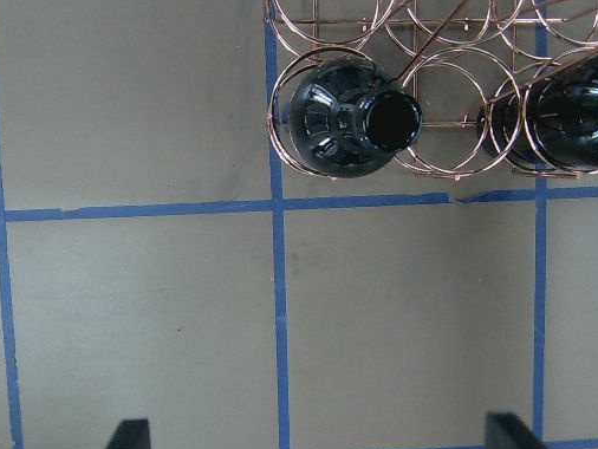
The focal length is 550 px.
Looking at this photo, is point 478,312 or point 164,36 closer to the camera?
point 164,36

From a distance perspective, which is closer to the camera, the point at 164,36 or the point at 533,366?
the point at 164,36

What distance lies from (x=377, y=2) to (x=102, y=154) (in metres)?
0.270

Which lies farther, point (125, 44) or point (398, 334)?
point (398, 334)

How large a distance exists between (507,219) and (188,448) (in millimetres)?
359

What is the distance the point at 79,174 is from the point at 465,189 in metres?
0.341

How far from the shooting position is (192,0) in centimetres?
46.2

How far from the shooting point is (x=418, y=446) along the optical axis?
515mm

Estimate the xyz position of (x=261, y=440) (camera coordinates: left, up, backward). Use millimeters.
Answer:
(35, -199, -504)

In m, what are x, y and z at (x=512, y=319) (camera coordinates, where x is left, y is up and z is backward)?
(-0.195, -0.087, -0.509)

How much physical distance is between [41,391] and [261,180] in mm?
277

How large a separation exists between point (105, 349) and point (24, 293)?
0.286 feet

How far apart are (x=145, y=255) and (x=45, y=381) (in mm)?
147

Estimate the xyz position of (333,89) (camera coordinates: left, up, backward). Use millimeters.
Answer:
(-20, 78, -314)

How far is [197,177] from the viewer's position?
18.79 inches

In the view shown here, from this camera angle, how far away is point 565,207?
0.502 meters

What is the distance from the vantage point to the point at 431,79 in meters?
0.482

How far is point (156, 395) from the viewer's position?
1.621 feet

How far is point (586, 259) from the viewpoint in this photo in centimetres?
50.9

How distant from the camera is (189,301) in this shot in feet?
1.600

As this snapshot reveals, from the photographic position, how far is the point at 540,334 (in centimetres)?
51.3
